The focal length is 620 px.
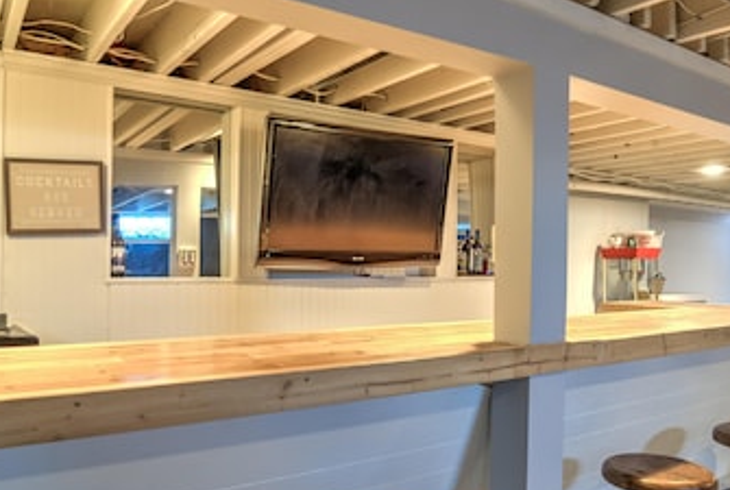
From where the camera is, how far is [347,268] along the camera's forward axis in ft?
12.2

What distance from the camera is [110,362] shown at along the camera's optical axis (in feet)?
5.08

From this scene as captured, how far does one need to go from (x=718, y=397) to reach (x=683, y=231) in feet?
22.6

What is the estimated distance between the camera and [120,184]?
4400mm

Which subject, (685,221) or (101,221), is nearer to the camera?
(101,221)

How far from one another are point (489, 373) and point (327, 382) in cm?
53

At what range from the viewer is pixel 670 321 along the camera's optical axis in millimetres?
2939

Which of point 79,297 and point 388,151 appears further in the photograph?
point 388,151

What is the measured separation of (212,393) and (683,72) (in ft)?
7.35

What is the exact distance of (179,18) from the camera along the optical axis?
2.65 meters

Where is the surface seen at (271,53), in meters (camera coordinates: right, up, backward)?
(-0.41, 0.83, -2.71)

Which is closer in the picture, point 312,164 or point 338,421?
point 338,421

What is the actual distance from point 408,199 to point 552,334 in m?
2.00

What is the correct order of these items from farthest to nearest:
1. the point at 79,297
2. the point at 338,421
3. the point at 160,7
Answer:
the point at 79,297, the point at 160,7, the point at 338,421

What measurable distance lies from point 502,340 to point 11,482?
140 centimetres

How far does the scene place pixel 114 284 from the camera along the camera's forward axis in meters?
3.06

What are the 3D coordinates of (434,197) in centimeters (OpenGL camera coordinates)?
(45, 31, -402)

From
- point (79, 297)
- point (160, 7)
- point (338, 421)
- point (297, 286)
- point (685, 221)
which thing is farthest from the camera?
point (685, 221)

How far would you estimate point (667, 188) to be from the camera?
282 inches

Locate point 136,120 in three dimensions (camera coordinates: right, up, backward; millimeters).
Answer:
(-1444, 779, -3903)

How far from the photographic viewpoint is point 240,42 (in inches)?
105

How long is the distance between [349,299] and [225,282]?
0.82 m

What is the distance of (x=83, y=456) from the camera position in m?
1.45
